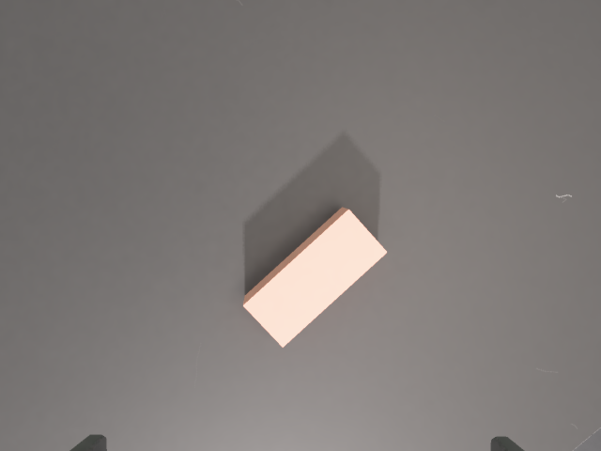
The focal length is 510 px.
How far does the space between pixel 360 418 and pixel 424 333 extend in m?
0.06

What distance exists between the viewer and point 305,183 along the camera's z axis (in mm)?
274

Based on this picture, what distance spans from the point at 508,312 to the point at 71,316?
239 mm

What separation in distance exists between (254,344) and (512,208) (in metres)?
0.16

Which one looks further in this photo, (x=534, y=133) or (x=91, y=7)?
(x=534, y=133)

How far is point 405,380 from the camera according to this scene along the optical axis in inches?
11.31

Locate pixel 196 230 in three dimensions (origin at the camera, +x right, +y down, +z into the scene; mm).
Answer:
(-55, 3, 272)

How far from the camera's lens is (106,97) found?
0.864 feet

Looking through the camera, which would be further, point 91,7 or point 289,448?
point 289,448

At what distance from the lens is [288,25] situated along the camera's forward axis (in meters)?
0.27

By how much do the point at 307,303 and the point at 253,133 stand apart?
0.09 metres

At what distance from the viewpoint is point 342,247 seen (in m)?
0.26

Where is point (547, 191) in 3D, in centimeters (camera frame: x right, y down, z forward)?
(13.7, -1.9, 28.4)

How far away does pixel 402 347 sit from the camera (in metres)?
0.29

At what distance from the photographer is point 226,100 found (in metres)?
0.27

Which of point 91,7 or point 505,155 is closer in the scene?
point 91,7

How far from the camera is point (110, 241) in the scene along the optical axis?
27.0 centimetres
